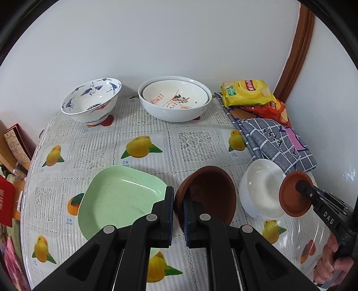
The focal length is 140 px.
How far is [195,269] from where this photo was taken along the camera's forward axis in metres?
0.166

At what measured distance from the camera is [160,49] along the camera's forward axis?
1.048 ft

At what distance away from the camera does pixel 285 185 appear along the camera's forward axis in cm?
15.4

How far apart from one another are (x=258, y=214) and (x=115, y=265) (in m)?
0.211

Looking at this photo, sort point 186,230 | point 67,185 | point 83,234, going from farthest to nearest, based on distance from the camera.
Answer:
point 67,185 > point 83,234 > point 186,230

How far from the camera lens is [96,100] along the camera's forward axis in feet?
1.153

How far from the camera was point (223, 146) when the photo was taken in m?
0.322

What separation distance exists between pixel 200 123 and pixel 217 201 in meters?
0.271

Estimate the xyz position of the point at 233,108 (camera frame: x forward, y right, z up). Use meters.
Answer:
(0.409, 0.186, 0.155)

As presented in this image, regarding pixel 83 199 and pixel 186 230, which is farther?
pixel 83 199

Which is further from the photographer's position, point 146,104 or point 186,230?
point 146,104

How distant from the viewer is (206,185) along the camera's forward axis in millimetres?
133

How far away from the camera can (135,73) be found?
0.364m

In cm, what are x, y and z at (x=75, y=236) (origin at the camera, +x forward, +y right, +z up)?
(16.6, -18.5, -14.8)

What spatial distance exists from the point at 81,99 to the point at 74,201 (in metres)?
0.301

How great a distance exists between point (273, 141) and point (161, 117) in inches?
12.20

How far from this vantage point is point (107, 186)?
8.53 inches
